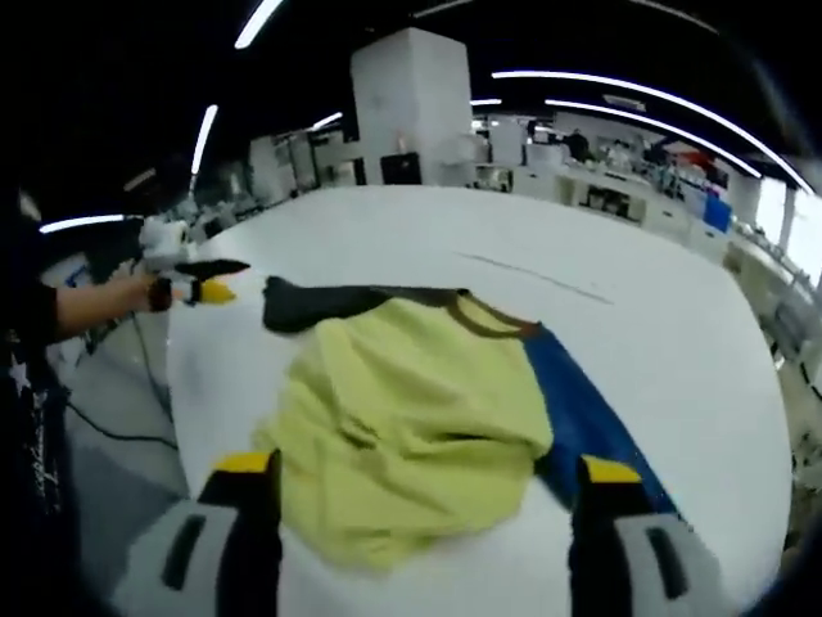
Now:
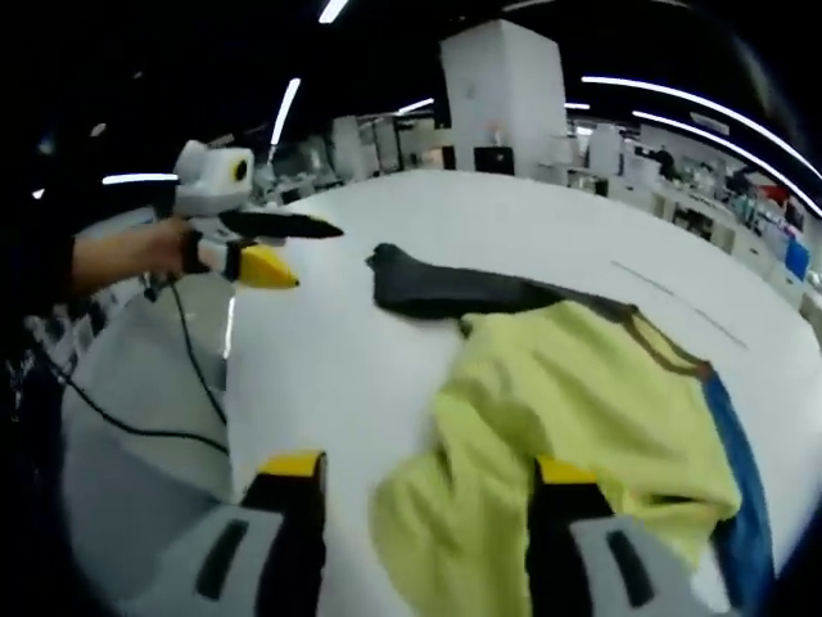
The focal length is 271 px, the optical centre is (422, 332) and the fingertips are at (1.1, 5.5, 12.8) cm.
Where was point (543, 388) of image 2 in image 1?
[356, 370]
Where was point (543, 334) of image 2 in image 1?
[365, 328]
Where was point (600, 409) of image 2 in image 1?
[403, 377]
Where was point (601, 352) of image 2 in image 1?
[416, 333]
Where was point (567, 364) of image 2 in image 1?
[379, 348]
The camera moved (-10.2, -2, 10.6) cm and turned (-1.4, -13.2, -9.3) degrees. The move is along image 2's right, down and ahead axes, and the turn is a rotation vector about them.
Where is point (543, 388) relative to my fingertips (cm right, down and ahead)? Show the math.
Match in image 1: (356, 370)
Lens distortion: too large to triangulate
Estimated depth ≈ 19.8 cm
Right of the camera ≈ 9.7 cm
Down from the camera ≈ 4.5 cm
Offset = (right, down, depth) − fingertips = (9.7, 4.5, 19.8) − (1.1, 5.5, 12.8) = (8.6, -1.0, 7.0) cm
Between the fingers? no
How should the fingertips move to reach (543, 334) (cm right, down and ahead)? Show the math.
Match in image 1: (365, 328)
Lens distortion: too large to triangulate
Estimated depth ≈ 24.6 cm
Right of the camera ≈ 11.8 cm
Down from the camera ≈ 0.2 cm
Offset = (right, down, depth) − fingertips = (11.8, 0.2, 24.6) − (1.1, 5.5, 12.8) = (10.7, -5.3, 11.8) cm
Between the fingers? no
